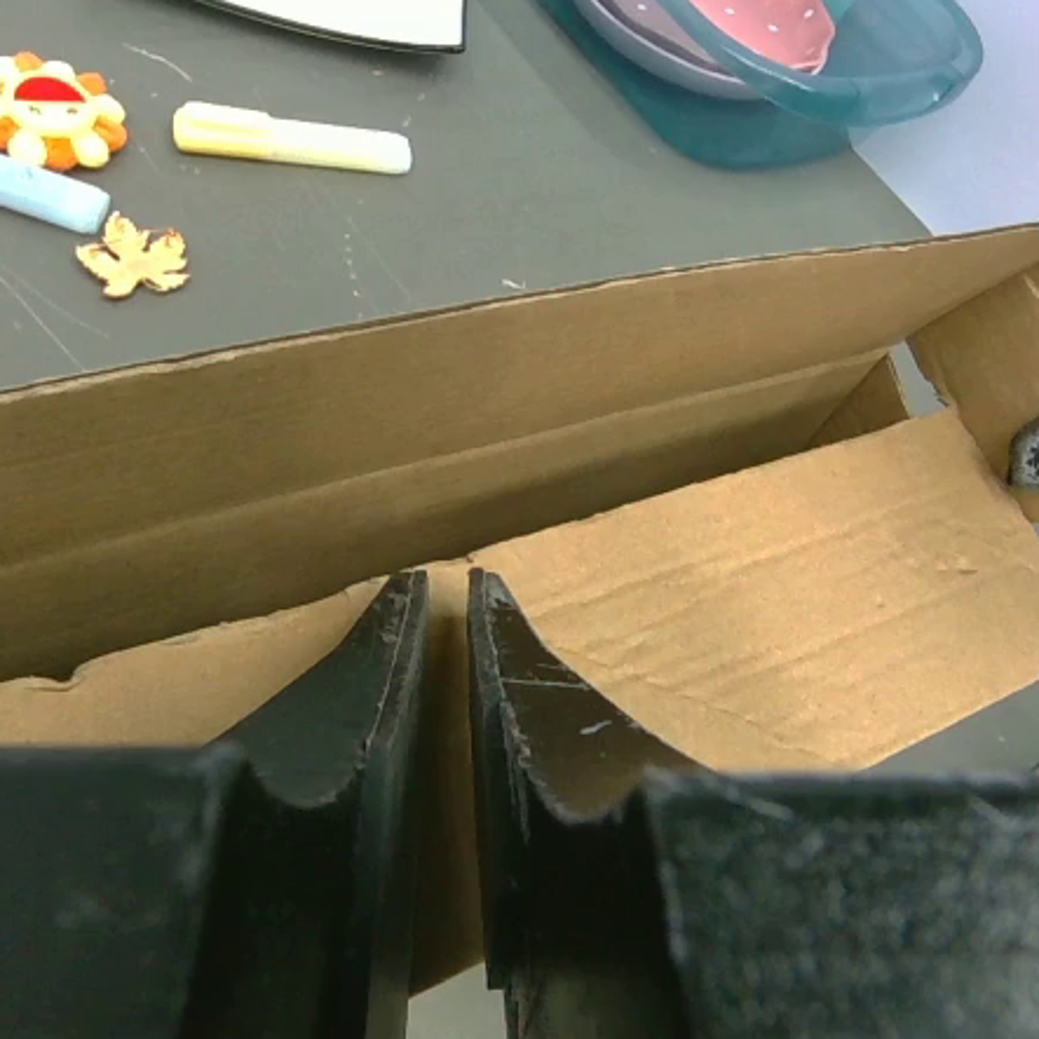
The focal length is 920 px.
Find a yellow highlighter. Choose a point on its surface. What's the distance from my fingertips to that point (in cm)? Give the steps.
Where the fingertips would meet: at (444, 595), depth ≈ 14.9 cm
Yellow highlighter: at (205, 130), depth ≈ 43.9 cm
Forward = object depth - fingertip depth = 43.9 - 14.9 = 29.0 cm
Right of the fingertips ≈ -11.3 cm
Down from the fingertips ≈ -18.6 cm
Straight-line distance = √(forward² + right² + down²) = √(29.0² + (-11.3)² + (-18.6)²) = 36.3 cm
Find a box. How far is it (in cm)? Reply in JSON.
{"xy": [793, 571], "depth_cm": 17.3}
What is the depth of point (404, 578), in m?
0.144
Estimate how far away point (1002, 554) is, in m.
0.190
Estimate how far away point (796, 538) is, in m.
0.177
